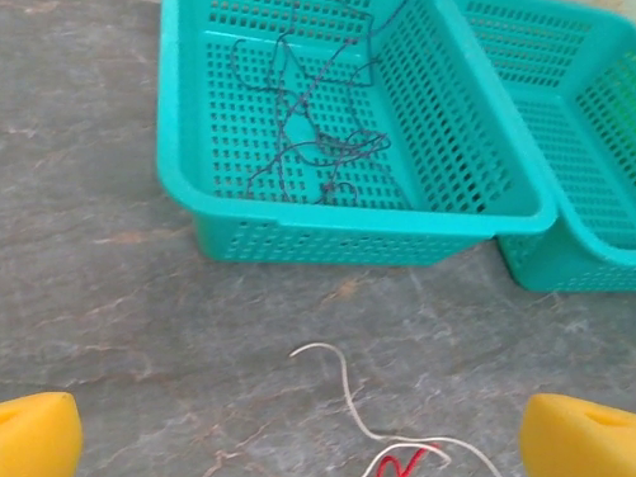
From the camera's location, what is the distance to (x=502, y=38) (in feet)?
1.87

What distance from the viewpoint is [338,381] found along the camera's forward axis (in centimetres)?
33.6

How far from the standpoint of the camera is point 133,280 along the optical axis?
332 mm

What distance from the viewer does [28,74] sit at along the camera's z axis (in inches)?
16.14

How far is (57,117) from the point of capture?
392 mm

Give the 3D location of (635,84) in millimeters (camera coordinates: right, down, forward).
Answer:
(351, -171, 564)

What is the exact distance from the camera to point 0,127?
0.37m

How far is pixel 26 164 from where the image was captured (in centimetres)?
35.8

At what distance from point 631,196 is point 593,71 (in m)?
0.17

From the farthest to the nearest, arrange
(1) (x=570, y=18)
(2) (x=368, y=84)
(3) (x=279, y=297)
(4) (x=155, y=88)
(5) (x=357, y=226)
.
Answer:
(1) (x=570, y=18) → (2) (x=368, y=84) → (4) (x=155, y=88) → (3) (x=279, y=297) → (5) (x=357, y=226)

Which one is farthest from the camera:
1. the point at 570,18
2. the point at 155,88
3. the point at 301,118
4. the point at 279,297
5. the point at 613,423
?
the point at 570,18

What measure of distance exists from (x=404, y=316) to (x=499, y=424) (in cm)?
9.8

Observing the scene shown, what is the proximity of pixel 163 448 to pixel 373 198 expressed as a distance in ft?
0.86

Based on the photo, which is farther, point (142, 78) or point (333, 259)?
point (142, 78)

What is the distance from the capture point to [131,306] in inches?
12.64

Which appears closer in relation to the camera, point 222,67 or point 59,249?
point 59,249

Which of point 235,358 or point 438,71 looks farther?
point 438,71

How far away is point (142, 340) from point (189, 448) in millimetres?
73

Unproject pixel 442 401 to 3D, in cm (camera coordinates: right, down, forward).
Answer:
(8.6, 11.3, 35.1)

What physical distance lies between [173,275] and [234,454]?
0.12 m

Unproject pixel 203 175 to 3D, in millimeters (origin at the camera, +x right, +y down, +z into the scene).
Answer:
(-92, -50, 396)

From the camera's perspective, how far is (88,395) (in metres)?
0.28

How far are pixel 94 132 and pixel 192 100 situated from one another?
3.29 inches
